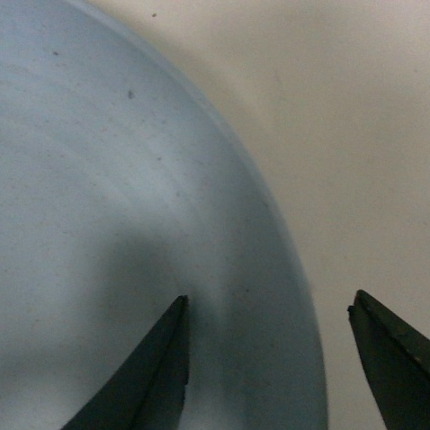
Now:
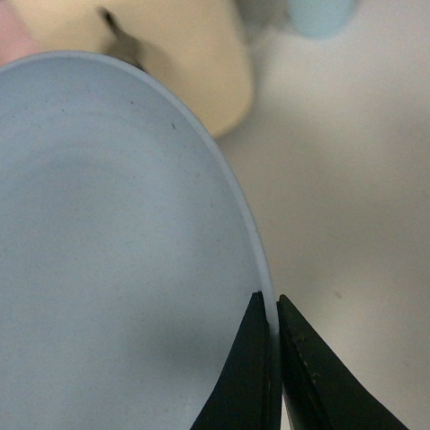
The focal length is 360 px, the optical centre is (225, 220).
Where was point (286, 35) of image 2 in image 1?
out of view
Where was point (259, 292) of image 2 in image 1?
on the gripper
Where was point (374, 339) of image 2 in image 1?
out of view
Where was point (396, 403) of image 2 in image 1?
out of view
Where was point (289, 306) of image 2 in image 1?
on the gripper
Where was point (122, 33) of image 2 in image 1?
out of view
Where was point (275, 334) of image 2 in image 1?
on the gripper
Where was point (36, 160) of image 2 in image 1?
out of view
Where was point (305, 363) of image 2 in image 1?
on the gripper
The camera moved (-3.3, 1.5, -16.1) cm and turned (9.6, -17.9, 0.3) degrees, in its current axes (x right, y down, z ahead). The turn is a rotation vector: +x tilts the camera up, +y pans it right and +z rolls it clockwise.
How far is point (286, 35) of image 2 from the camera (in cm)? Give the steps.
In image 1: out of view, so can't triangulate
Depth by eye: about 32.2 cm
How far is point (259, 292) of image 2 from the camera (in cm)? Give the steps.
In image 1: it moves with the camera, so can't triangulate
Depth by eye: about 9.5 cm
